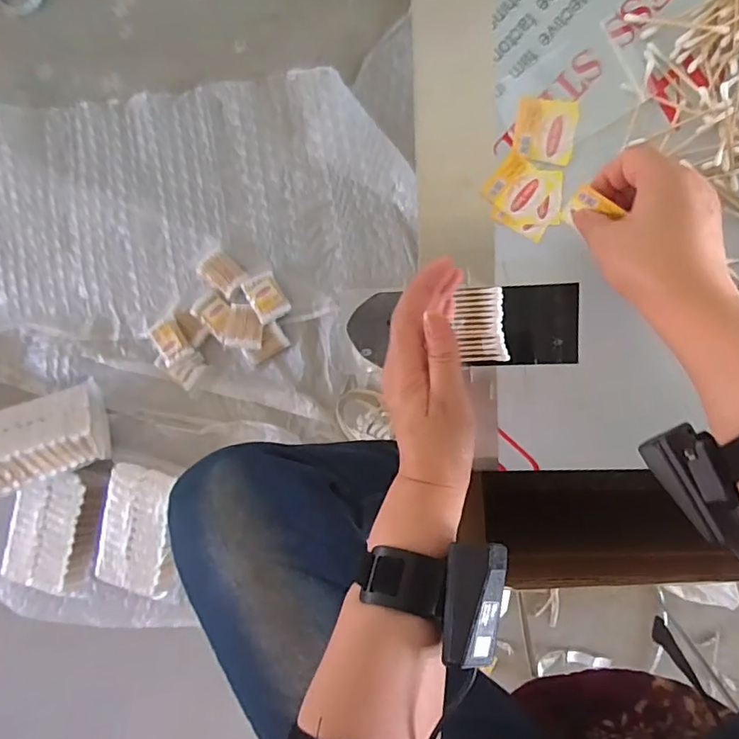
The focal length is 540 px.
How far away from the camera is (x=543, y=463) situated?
1.339 ft

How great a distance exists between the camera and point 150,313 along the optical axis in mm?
979

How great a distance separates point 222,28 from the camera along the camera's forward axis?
0.950 metres

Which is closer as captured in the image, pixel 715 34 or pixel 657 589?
pixel 715 34

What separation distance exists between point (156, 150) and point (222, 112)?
4.96 inches

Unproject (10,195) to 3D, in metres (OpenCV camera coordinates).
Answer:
(-0.582, -0.279, 1.011)

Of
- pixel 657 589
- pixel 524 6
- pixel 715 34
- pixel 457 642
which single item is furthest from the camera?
pixel 657 589

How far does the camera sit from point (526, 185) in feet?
1.345

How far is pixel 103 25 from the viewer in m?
0.984

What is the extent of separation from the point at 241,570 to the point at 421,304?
236 mm

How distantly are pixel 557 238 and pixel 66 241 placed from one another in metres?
0.872

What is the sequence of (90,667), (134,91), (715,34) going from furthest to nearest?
(90,667) → (134,91) → (715,34)

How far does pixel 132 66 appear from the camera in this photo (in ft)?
3.195

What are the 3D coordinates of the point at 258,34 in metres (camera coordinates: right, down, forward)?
(-0.163, -0.521, 0.935)

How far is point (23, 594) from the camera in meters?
1.004

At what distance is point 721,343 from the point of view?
26.8 centimetres

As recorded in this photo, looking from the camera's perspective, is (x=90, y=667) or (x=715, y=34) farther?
(x=90, y=667)

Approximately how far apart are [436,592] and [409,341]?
155mm

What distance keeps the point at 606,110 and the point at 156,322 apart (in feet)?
2.550

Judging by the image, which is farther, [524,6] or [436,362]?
[524,6]

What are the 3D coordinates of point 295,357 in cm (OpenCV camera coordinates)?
(-11.5, -1.3, 92.1)

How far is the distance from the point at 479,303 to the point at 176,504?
11.69 inches

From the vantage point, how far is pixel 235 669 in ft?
1.358
